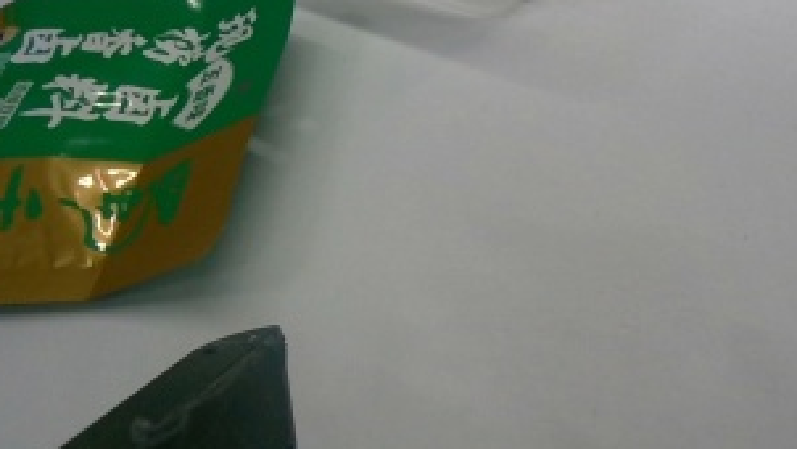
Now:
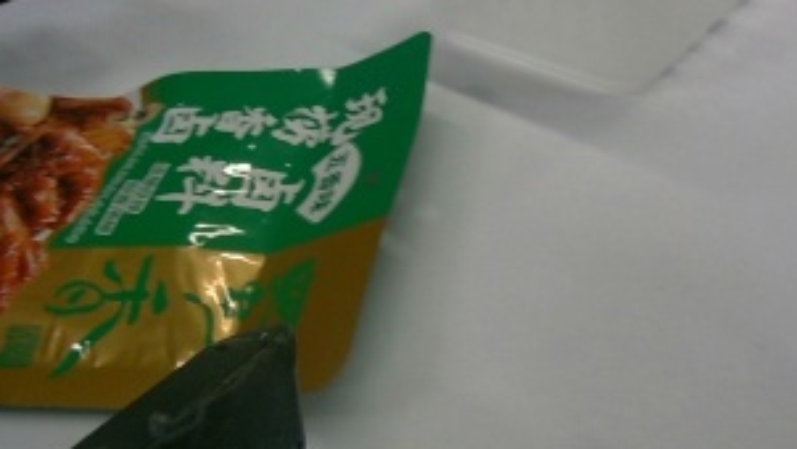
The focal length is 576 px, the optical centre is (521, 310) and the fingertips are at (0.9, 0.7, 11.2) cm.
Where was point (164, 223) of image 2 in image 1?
[32, 136]
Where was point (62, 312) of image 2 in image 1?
out of view
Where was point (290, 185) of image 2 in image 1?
[165, 100]
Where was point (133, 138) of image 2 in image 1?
out of view
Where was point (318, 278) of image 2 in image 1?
[193, 176]
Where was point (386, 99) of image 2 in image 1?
[256, 17]
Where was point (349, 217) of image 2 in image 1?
[220, 121]
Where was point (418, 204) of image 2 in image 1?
[294, 117]
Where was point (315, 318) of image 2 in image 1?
[190, 211]
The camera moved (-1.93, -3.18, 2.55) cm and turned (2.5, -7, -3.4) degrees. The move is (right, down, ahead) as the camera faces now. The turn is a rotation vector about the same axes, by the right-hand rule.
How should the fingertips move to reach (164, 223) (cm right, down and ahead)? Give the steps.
In image 1: (32, 136)
Lens distortion: small
With the camera's turn undone = (32, 136) rotated by (-2.5, 7, 3.4) degrees = (156, 153)
Shift in y = 153 - 223 = -70 px
Pixels from centre = 153 - 310 = -157 px
Depth = (focal length * move down - pixels from centre * move ahead) / shift = (576 * (-3.18) - (-157) * 2.55) / (-70) = (-1831.68 - (-400.35)) / (-70) = -1431.33 / (-70) = 20.4 cm
Right of the camera ≈ -12.8 cm
Down from the camera ≈ -3.1 cm
Offset = (right, down, depth) - fingertips = (-12.8, -3.1, 20.4) - (0.9, 0.7, 11.2) = (-13.7, -3.8, 9.2) cm
Between the fingers? no
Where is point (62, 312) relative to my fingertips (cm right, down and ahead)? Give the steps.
In image 1: out of view, so can't triangulate
Depth by eye ≈ 18.9 cm
Right of the camera ≈ -15.3 cm
Down from the camera ≈ 0.1 cm
Offset = (right, down, depth) - fingertips = (-15.3, 0.1, 18.9) - (0.9, 0.7, 11.2) = (-16.2, -0.6, 7.7) cm
Between the fingers? no
